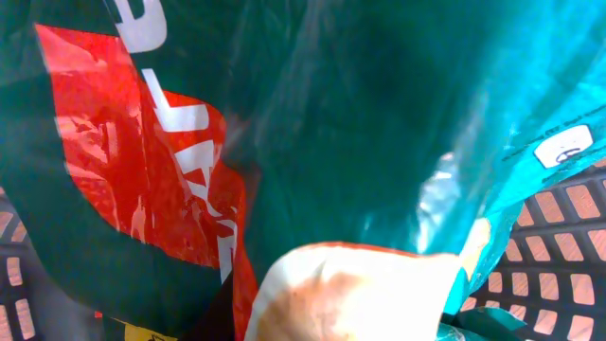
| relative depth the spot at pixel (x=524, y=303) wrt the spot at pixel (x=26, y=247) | 8.5 cm |
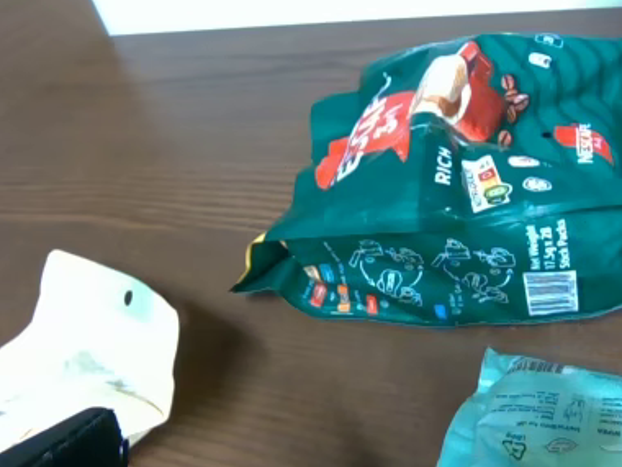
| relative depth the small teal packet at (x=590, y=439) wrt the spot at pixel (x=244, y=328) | -13.7 cm |
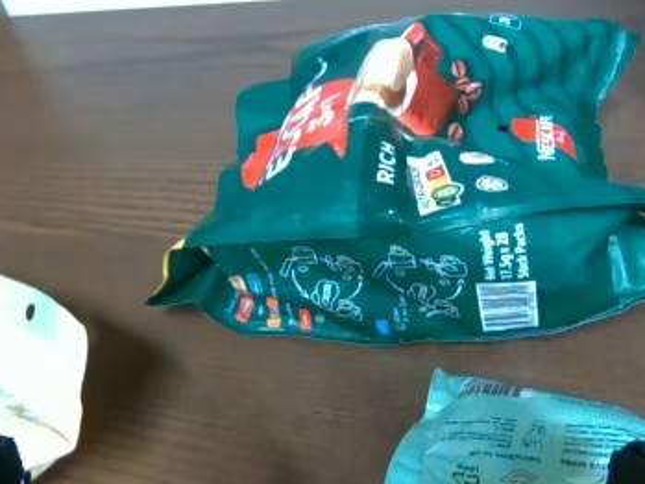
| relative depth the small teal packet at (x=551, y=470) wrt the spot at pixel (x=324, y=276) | -7.8 cm |
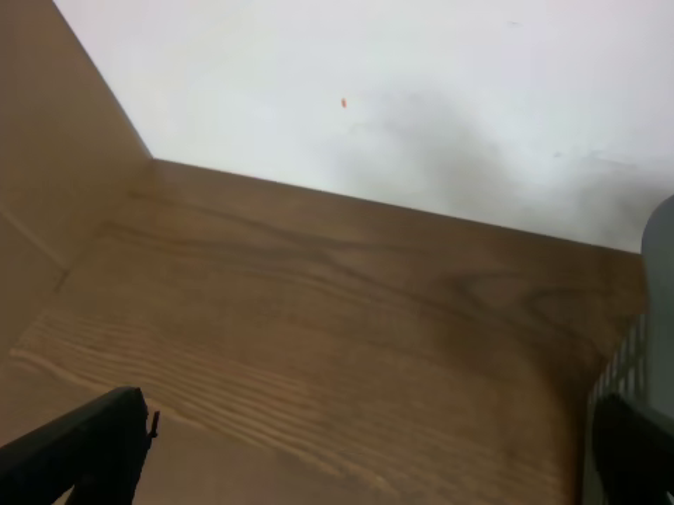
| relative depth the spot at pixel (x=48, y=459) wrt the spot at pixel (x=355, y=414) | -42.7 cm |
